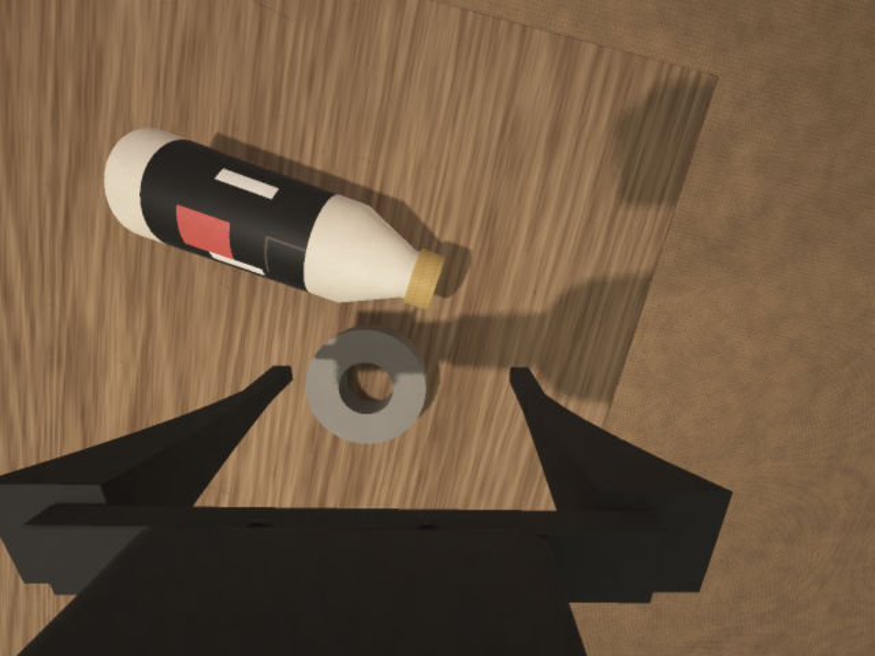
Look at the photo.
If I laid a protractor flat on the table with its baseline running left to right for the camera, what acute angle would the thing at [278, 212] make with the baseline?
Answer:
19 deg
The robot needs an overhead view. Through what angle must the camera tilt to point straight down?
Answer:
10 deg
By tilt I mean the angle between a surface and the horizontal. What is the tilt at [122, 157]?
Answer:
16 deg
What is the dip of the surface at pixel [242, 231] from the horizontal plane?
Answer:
12 deg
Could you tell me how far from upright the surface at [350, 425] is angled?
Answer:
90 deg
